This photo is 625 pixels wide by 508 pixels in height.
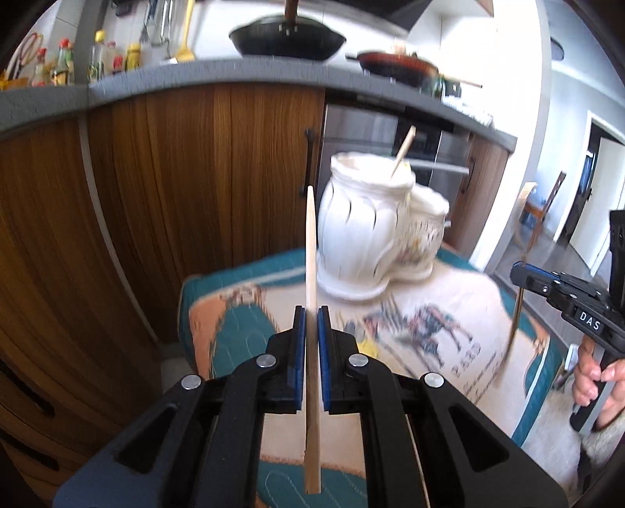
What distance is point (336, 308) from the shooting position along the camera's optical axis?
10.60 inches

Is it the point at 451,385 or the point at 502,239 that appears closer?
the point at 451,385

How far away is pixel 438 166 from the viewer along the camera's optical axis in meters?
0.58

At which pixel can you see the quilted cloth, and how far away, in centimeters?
(242, 313), 24.5 centimeters

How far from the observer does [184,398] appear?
0.06 m

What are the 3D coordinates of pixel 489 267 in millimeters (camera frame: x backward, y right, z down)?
(-1121, 1055, 64)

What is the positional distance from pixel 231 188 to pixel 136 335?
41.0cm

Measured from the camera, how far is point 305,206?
540 mm

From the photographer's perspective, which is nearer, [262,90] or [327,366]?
[327,366]

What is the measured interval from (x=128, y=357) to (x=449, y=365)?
558 mm

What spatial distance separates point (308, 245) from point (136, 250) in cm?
45.3

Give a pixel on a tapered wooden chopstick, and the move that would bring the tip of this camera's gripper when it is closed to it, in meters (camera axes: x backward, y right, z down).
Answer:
[311,250], offset (-0.021, 0.001, -0.038)

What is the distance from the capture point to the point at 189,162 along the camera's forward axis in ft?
1.23

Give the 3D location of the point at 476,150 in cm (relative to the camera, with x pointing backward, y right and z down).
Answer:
(-67.9, 62.8, -39.8)

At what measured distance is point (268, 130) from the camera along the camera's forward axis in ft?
1.33

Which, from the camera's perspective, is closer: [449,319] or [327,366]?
[327,366]

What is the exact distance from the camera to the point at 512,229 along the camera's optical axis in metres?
1.01

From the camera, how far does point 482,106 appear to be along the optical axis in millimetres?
828

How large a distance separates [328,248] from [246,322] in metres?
0.11
